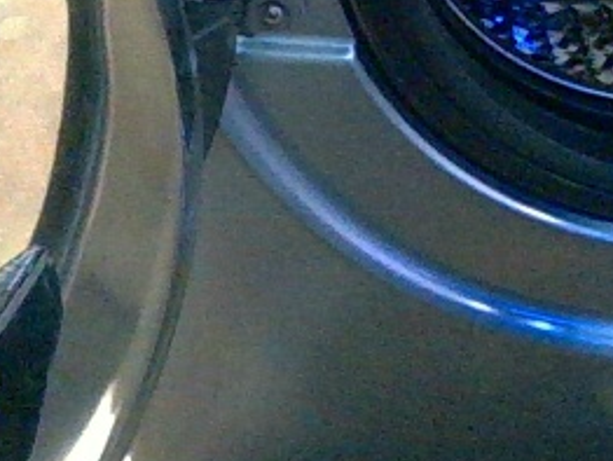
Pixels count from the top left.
depth of pixel (66,148)
I need it in cm. Answer: 28.9 cm
In three-dimensional space, how far apart are pixel (466,31) and pixel (408,167), in cm? Answer: 7.9 cm
Is the camera more than 60 cm away from pixel (314,29)? Answer yes or no. Answer: No
please estimate depth for pixel (15,370)
I need it in cm. Answer: 9.1 cm
How far do you reckon pixel (279,260) is from pixel (127,317), in cm? Answer: 23.7 cm
Farther one, pixel (466,31) or pixel (127,317)? Answer: Pixel (466,31)
Next, the distance between pixel (314,29) and pixel (66,148). I need it in cm. Answer: 16.2 cm
Could you estimate how far pixel (408,167) is from the camera, in cm? Answer: 45.8 cm
